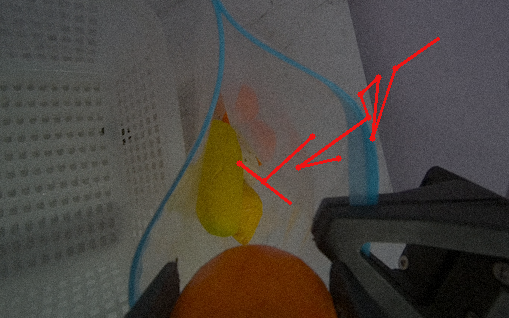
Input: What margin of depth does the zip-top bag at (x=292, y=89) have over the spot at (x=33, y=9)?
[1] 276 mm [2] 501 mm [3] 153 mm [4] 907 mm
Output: 1
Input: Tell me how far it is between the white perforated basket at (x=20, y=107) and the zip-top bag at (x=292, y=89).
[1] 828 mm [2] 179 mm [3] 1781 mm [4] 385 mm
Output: 4
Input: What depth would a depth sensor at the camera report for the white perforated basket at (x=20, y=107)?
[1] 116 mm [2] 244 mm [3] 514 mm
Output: 2
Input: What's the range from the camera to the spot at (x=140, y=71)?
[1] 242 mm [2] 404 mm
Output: 1
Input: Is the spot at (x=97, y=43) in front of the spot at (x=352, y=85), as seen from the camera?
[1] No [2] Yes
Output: 2
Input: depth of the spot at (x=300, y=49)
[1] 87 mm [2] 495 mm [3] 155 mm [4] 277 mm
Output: 2
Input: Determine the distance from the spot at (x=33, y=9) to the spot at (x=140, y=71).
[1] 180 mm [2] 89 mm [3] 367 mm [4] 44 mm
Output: 2
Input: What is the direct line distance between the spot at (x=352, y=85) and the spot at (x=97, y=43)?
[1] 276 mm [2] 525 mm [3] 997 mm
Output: 2
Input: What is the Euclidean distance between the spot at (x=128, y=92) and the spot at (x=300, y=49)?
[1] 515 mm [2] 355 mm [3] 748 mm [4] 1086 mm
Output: 2
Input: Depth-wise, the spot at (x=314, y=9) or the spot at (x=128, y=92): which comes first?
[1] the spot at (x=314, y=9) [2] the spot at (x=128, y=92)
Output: 2
